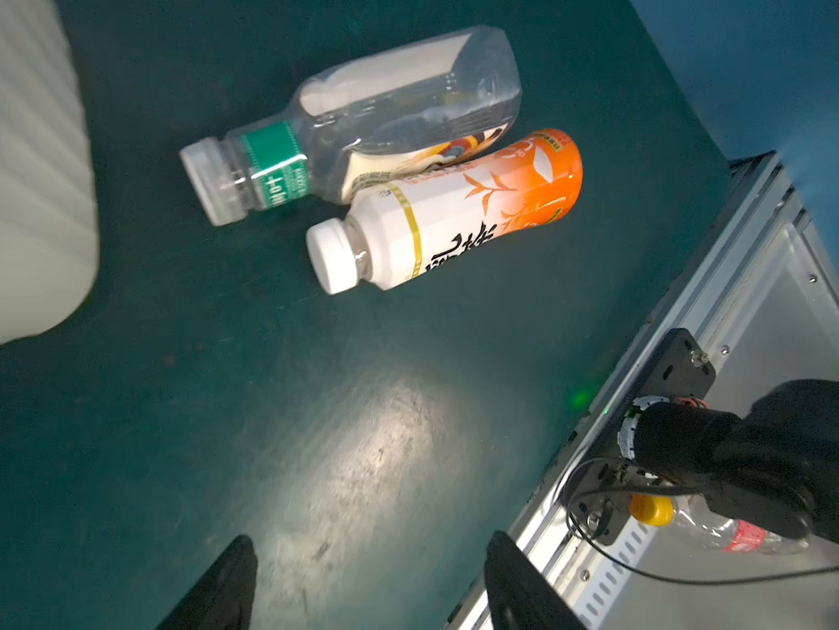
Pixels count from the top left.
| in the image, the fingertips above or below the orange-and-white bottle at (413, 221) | below |
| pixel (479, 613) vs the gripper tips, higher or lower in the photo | lower |
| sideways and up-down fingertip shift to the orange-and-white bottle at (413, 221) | 2.4 centimeters right and 4.8 centimeters up |
